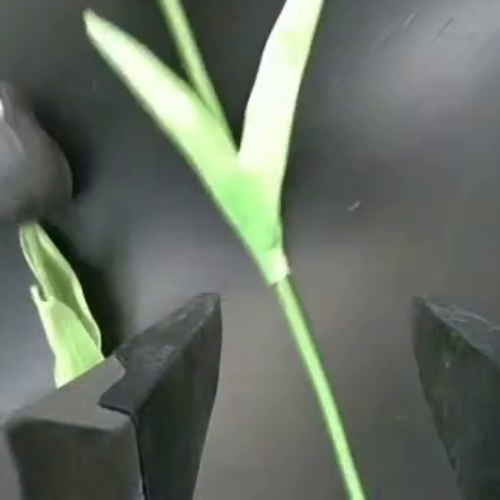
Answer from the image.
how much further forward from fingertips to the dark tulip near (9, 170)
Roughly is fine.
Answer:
6 centimetres
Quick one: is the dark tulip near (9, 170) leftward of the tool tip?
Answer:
yes
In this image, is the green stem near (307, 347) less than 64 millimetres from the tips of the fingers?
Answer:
no
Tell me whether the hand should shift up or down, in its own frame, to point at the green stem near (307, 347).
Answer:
down
